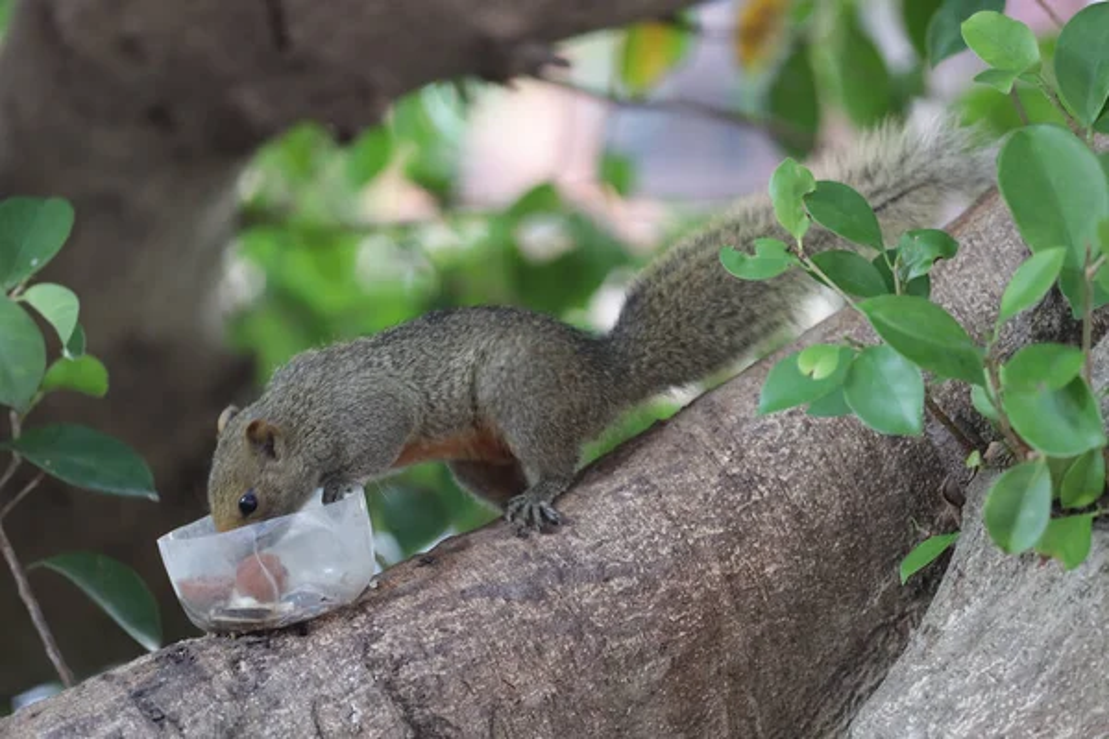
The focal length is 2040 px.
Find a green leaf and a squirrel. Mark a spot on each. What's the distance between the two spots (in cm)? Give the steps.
Green leaf: at (111, 592), depth ≈ 84.8 cm
Squirrel: at (553, 366), depth ≈ 91.7 cm
Gap in the image plane ≈ 20.6 cm
Depth gap = 91.7 - 84.8 = 6.9 cm
Distance = sqrt(gap in the image plane^2 + depth gap^2) = sqrt(20.6^2 + 6.9^2) = 21.7 cm
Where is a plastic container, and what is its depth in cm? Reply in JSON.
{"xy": [272, 566], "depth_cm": 74.9}
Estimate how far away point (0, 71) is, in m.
1.085
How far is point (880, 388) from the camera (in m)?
0.625
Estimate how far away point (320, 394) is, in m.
0.964
